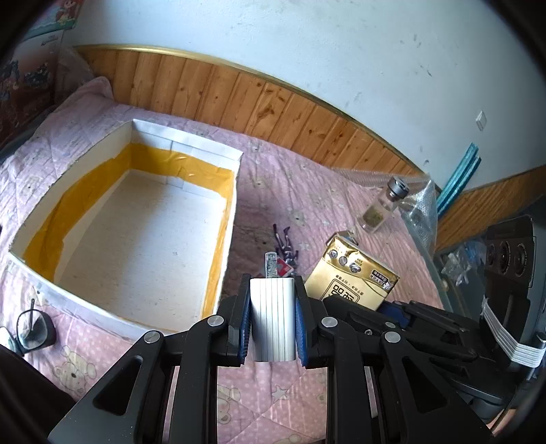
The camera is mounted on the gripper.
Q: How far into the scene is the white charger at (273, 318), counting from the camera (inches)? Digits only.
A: 3.7
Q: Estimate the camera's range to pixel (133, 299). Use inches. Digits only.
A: 8.7
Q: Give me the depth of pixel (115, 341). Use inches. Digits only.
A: 6.9
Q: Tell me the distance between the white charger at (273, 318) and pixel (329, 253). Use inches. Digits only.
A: 2.4
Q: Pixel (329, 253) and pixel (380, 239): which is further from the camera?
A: pixel (380, 239)
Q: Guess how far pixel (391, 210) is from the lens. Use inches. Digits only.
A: 22.0
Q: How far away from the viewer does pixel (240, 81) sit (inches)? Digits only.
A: 21.4
